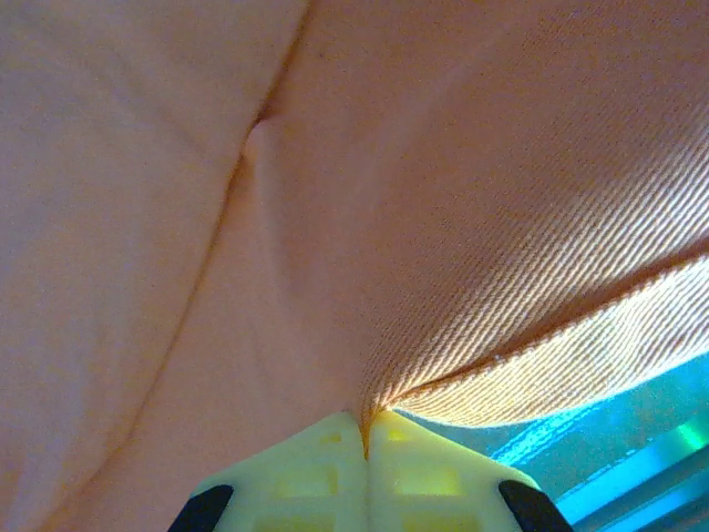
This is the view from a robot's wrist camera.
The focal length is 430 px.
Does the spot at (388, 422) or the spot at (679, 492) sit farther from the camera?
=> spot at (679, 492)
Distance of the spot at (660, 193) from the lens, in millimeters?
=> 83
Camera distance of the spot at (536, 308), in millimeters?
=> 89
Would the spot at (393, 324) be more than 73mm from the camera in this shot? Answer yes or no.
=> yes
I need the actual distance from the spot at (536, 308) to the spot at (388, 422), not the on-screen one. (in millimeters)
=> 38
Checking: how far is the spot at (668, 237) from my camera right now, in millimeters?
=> 85
